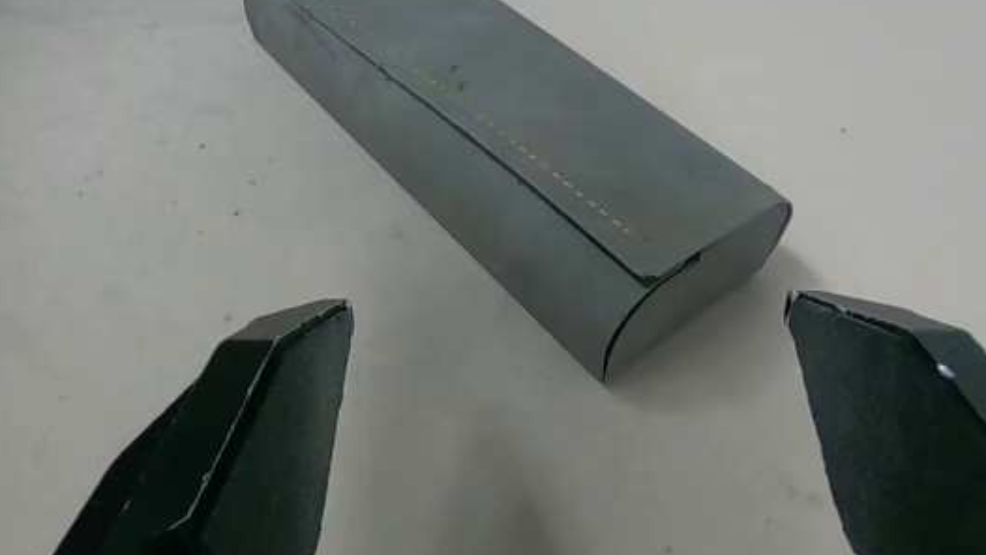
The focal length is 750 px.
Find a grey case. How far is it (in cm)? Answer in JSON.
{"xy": [612, 222], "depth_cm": 13.2}
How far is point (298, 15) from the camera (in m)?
0.178
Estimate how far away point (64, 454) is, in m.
0.128
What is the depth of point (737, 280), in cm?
15.6
